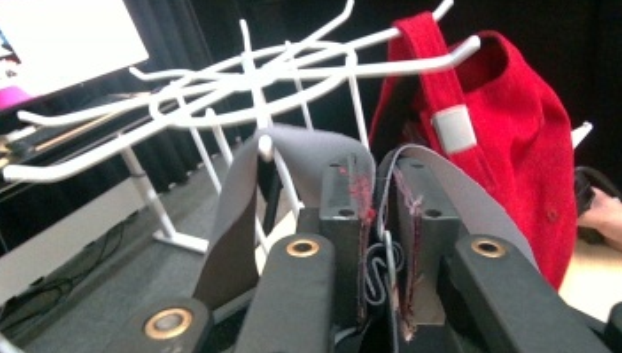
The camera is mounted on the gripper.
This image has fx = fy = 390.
How far off is point x=100, y=190 from whoever took this picture?
a) 2.1 m
b) 1.5 m
c) 3.0 m
d) 4.3 m
a
Report the point-to-point distance between point x=46, y=304 and point x=130, y=185.
a) 0.6 m
b) 0.5 m
a
I need to know which of point x=272, y=9 and point x=599, y=231 is farther from the camera.
a) point x=272, y=9
b) point x=599, y=231
a
what is distance of point x=374, y=25 to the camera
a) 1.4 m
b) 0.4 m
c) 0.7 m
d) 0.2 m
a
From where this photo was taken, how far away is point x=130, y=185?
a) 1.8 m
b) 1.3 m
a
how about point x=46, y=304, is it farther than 0.8 m from the camera
a) Yes
b) No
a
distance camera point x=16, y=213
a) 4.5 m
b) 2.9 m
c) 1.2 m
d) 1.8 m
d
